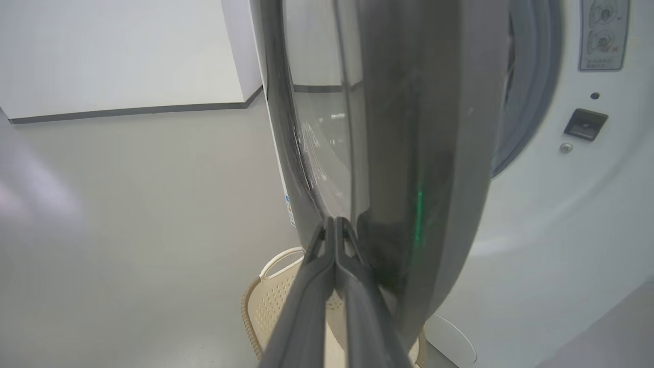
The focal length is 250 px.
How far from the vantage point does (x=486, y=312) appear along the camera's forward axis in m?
0.308

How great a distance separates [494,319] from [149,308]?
650 millimetres

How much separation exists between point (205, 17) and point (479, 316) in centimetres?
166.6

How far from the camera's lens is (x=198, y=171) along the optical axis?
3.331 ft

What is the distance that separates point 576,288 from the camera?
218 mm

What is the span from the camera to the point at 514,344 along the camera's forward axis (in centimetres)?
29.3

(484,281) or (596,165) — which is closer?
(596,165)

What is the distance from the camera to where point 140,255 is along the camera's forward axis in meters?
0.662

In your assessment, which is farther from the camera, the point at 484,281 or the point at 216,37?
the point at 216,37

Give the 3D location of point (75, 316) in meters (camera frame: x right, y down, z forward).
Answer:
(-0.548, 0.294, 0.515)

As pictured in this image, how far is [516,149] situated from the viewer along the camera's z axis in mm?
231

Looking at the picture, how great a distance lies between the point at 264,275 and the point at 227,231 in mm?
333

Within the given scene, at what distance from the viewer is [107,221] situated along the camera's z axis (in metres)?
0.775

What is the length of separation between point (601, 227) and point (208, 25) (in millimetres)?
1673

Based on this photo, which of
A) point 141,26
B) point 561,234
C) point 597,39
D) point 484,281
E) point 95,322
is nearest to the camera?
point 597,39

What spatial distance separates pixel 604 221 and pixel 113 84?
2027mm

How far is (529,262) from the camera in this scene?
0.246 metres

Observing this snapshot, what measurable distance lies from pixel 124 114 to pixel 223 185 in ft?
3.815

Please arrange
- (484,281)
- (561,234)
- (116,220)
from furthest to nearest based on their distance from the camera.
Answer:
1. (116,220)
2. (484,281)
3. (561,234)

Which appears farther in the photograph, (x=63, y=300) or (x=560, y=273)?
(x=63, y=300)

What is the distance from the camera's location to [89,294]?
561 millimetres

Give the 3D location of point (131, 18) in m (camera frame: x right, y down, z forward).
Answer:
(-1.015, -0.853, 1.249)

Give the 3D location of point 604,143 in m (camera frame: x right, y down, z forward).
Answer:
(0.214, -0.030, 0.181)
